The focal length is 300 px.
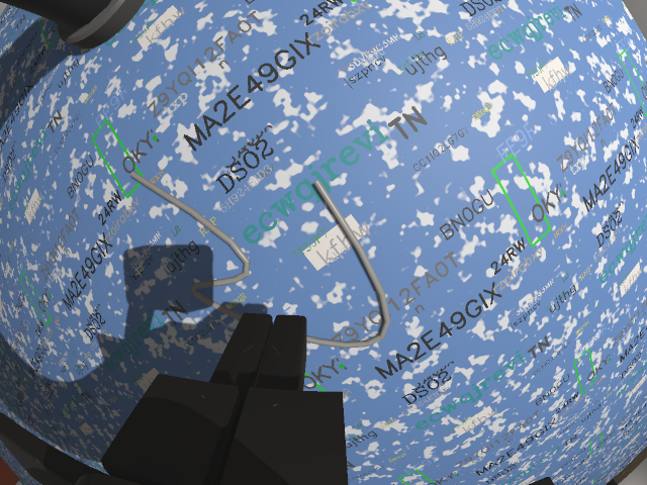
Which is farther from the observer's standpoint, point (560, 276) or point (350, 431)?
point (350, 431)

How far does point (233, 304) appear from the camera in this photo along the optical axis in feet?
0.56

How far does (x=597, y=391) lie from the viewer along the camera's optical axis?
17.6 centimetres

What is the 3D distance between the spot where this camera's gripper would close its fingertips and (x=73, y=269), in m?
0.19

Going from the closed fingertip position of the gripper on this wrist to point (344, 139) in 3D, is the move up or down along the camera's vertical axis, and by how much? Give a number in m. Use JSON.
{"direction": "up", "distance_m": 0.090}

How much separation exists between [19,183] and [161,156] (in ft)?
0.58

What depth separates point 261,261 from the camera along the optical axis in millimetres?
163

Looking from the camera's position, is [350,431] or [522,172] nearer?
[522,172]

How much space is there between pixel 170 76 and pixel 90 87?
0.07 meters

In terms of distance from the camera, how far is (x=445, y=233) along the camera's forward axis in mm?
155

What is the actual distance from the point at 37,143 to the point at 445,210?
1.019 ft

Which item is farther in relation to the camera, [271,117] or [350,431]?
[350,431]

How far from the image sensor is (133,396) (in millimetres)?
195

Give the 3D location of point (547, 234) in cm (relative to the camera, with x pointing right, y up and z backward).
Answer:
(14.3, 0.5, -15.1)

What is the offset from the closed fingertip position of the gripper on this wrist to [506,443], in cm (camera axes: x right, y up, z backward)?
(18.6, -14.5, -7.6)

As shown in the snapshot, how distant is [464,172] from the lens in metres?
0.15

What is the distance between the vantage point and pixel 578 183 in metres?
0.14

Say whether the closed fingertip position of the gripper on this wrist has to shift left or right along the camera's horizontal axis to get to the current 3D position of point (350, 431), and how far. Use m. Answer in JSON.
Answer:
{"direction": "right", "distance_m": 0.039}

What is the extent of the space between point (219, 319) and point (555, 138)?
24.2cm

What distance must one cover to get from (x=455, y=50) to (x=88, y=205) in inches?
10.13

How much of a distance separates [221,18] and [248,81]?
0.164ft

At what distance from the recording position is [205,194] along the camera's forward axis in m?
0.16

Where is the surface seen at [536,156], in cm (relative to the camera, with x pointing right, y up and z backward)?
(12.9, 5.2, -14.2)

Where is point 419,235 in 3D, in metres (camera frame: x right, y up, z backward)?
(0.052, 0.004, -0.156)

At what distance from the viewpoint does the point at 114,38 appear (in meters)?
0.14
